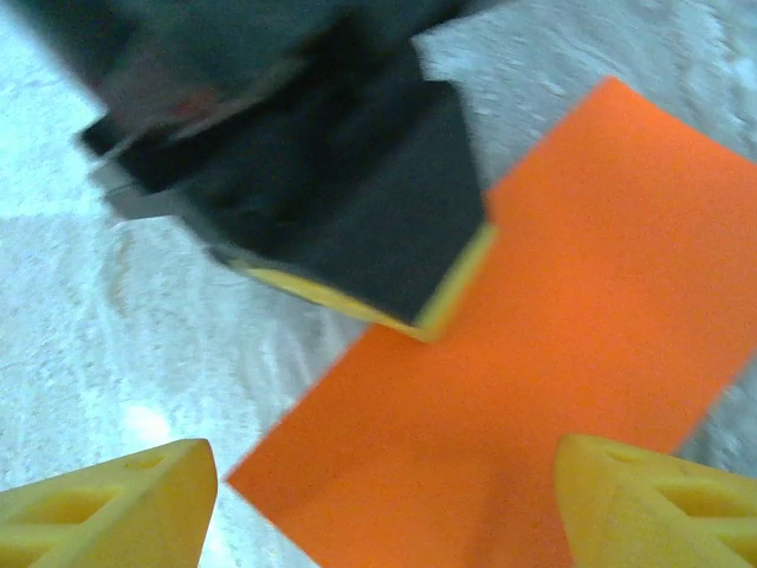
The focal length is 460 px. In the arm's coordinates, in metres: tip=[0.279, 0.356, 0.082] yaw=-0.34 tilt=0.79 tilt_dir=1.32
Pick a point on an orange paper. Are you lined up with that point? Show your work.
Orange paper: pixel (606, 322)
Going straight down, the gripper lands at: (401, 456)
Gap right in the image ~ 0.070 m
Gap up in the image ~ 0.041 m
Image right, in the arm's axes = (cos(yaw), sin(yaw)) = (cos(-0.34), sin(-0.34)) = (0.943, -0.333)
Image up, in the arm's axes = (-sin(yaw), cos(yaw)) = (0.333, 0.943)
Move = gap right * image right + gap up * image up = 0.070 * (0.943, -0.333) + 0.041 * (0.333, 0.943) = (0.080, 0.015) m
New position = tip + move = (0.279, 0.356) + (0.080, 0.015) = (0.359, 0.371) m
Distance to move = sqrt(0.080**2 + 0.015**2) = 0.081 m
Lined up (within 0.02 m)? 0.081 >= 0.02, so no
